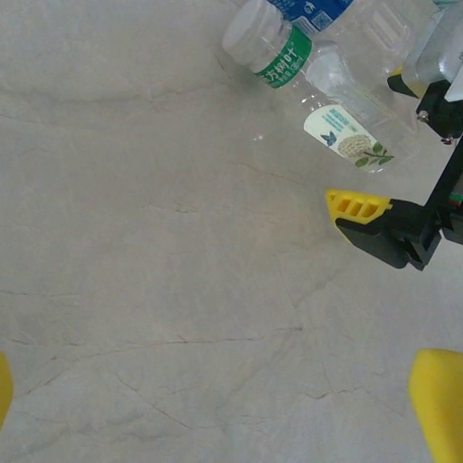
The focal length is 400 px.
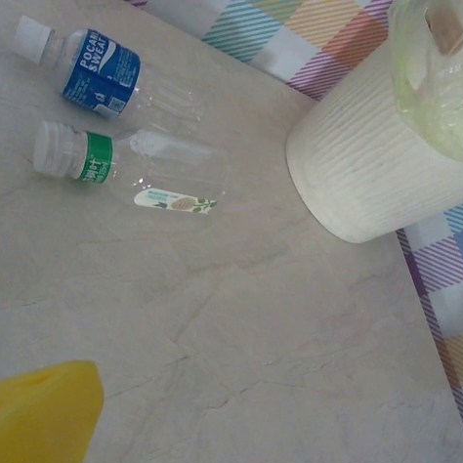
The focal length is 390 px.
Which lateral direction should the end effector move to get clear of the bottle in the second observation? right
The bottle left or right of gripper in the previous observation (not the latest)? right
